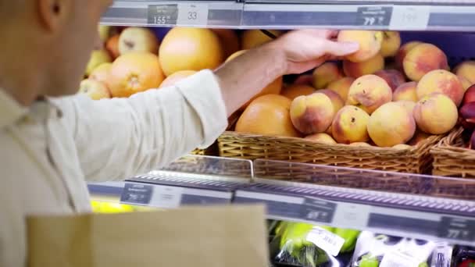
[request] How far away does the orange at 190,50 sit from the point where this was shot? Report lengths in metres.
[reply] 1.715 metres
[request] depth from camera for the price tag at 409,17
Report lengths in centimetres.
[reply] 141.6 centimetres
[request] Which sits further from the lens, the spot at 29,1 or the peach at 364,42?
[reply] The peach at 364,42
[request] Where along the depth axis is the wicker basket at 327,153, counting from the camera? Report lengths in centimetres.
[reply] 154.3 centimetres
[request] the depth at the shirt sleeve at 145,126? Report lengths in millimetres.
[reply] 1441 millimetres
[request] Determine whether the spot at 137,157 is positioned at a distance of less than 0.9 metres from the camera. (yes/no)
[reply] No
